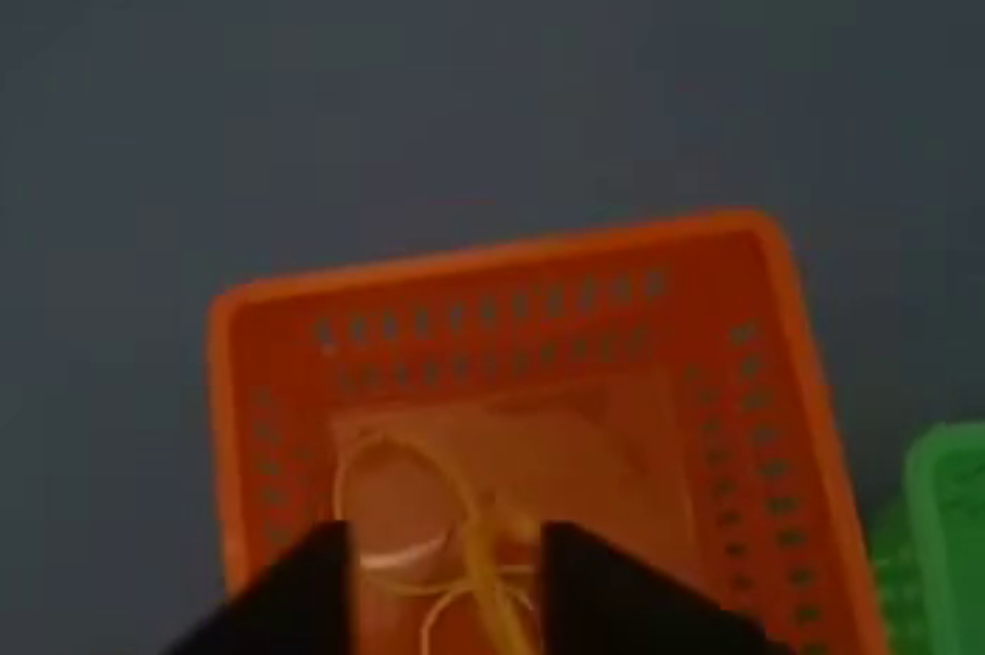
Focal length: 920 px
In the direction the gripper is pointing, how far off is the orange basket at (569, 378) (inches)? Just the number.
4.5
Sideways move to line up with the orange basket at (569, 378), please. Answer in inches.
1.5 to the right
